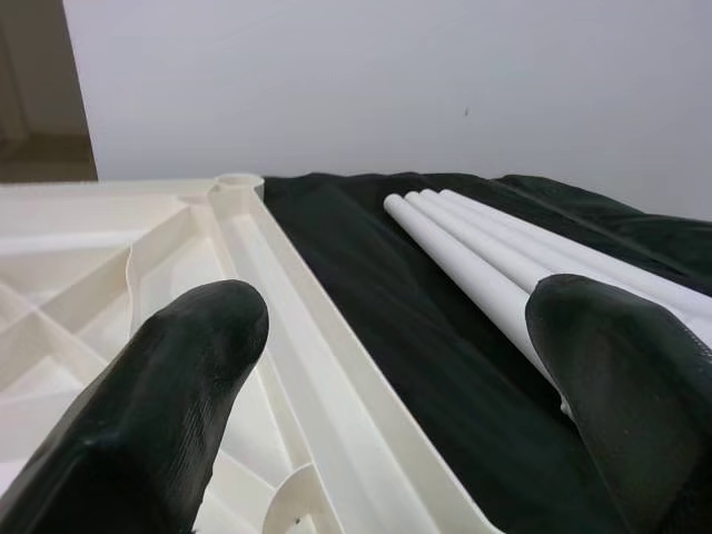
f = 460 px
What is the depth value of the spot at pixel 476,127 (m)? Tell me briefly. The depth of the spot at pixel 476,127 is 0.731 metres.
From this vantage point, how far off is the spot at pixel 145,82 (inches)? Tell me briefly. Looking through the camera, the spot at pixel 145,82 is about 20.6 inches away.
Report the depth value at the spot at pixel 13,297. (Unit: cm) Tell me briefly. From the viewpoint of this photo, the spot at pixel 13,297 is 26.5 centimetres away.
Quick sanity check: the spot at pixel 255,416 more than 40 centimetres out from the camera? nope
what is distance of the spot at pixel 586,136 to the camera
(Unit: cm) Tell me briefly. The spot at pixel 586,136 sits 82.3 centimetres from the camera.
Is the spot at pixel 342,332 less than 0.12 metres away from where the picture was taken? nope
